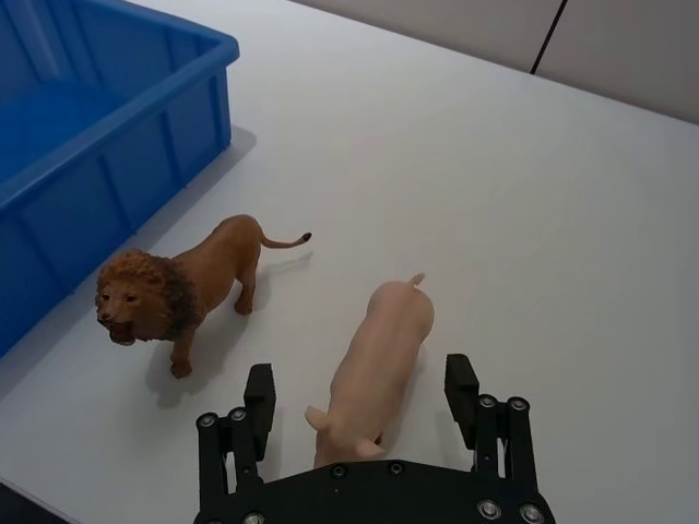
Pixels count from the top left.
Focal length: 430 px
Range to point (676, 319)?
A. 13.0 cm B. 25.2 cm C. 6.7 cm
B
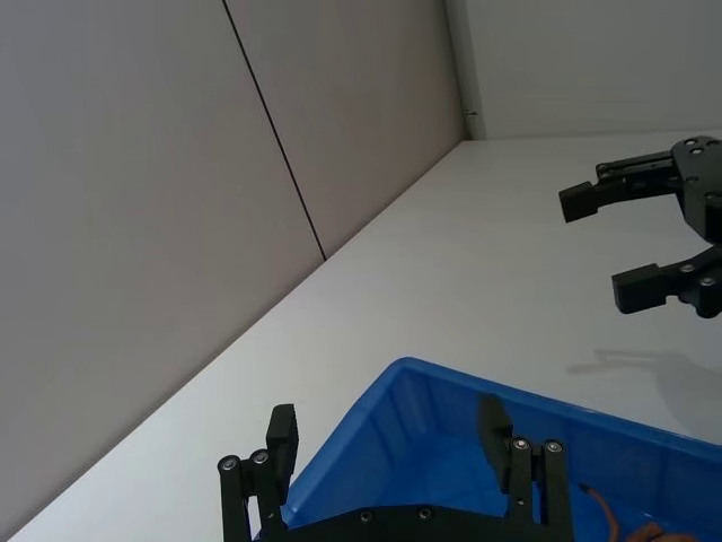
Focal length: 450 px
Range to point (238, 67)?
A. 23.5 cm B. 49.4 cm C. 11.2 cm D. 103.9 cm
B
